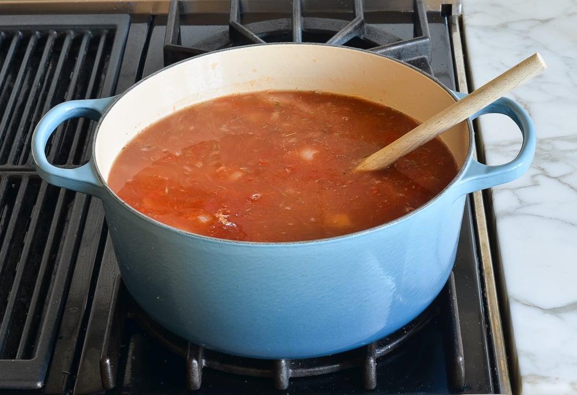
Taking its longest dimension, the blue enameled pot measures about 0.339 metres.
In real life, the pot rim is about 0.256 metres long.
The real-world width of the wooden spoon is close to 0.013 metres.
